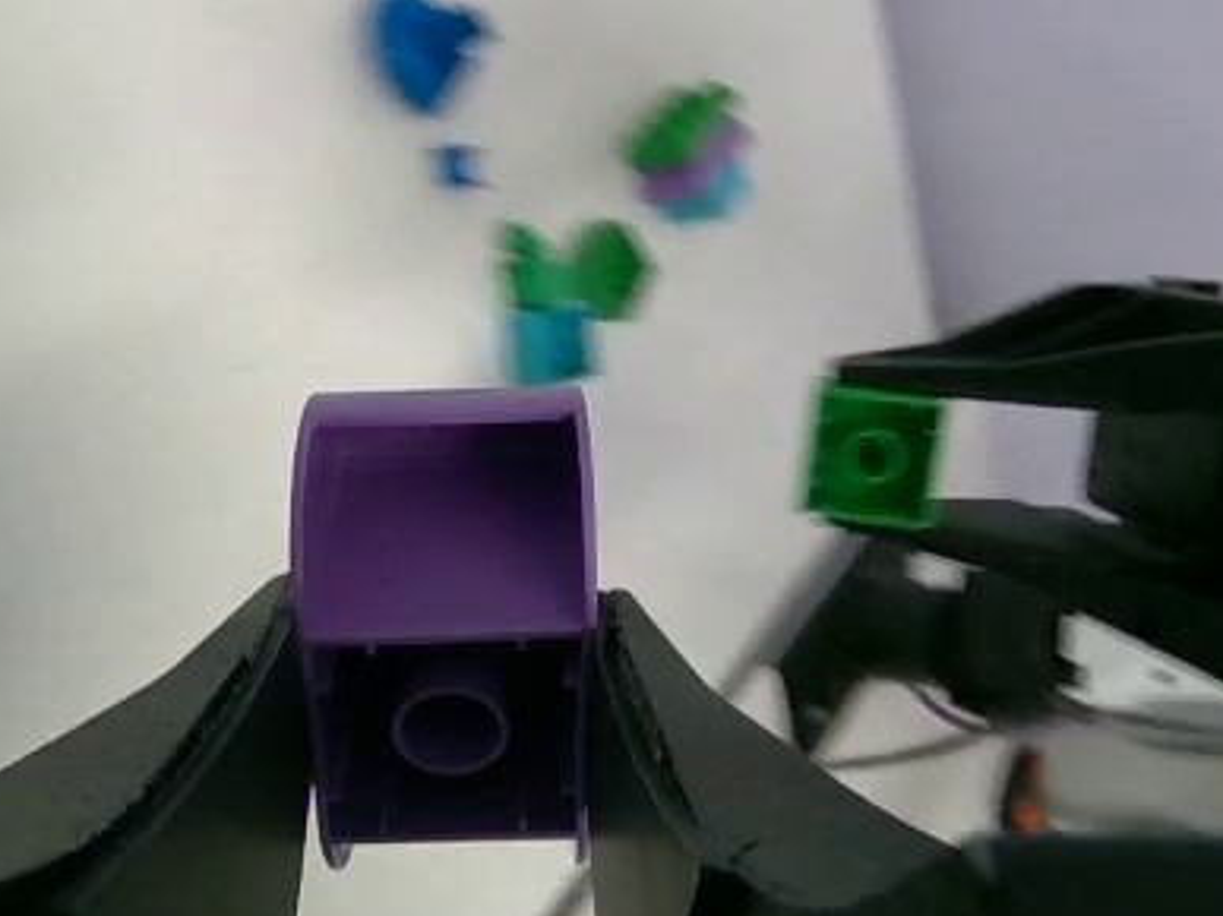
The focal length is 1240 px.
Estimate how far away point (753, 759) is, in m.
0.091
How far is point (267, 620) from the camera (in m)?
0.127
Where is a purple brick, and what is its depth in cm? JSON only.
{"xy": [444, 642], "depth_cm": 12.9}
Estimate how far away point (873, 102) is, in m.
0.811
